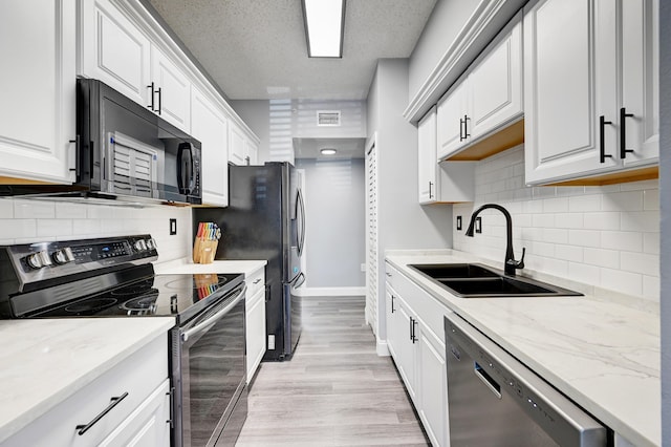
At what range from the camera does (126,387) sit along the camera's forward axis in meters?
0.94

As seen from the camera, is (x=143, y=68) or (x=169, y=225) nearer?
(x=143, y=68)

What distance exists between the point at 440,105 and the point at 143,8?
1.84 m

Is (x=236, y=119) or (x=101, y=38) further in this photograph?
(x=236, y=119)

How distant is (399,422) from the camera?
6.67ft

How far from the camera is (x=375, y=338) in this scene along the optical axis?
339 cm

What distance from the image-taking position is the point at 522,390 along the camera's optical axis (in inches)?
32.0

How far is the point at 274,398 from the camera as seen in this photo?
2.33 m

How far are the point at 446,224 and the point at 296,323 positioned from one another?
64.7 inches

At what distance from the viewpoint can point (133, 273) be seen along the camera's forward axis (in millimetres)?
1865

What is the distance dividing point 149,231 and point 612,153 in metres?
2.34

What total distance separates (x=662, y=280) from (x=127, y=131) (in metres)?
1.64

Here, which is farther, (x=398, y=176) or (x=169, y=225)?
(x=398, y=176)

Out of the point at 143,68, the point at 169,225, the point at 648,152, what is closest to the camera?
the point at 648,152

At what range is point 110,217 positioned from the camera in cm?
180

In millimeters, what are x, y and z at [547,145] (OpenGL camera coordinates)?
(776, 286, -1251)

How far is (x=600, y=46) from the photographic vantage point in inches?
39.7

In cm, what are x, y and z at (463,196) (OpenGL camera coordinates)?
(97, 20, -257)

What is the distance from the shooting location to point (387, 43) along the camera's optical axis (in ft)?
9.44

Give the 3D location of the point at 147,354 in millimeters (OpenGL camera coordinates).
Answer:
(-582, -404, -1058)

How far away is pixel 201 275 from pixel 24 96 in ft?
4.19

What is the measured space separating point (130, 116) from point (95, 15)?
38cm

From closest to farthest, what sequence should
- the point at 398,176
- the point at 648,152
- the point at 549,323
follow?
the point at 648,152 < the point at 549,323 < the point at 398,176
